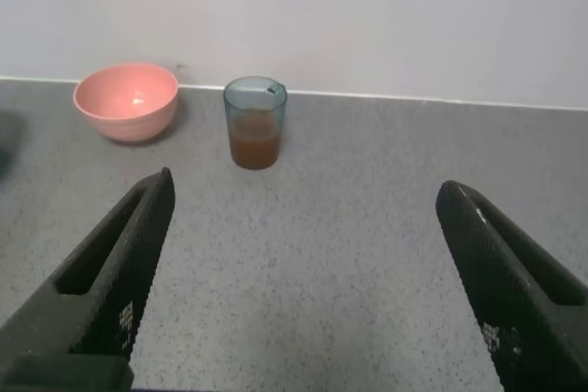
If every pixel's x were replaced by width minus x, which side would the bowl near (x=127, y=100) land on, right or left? right
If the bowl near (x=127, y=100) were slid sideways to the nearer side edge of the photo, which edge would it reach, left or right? left
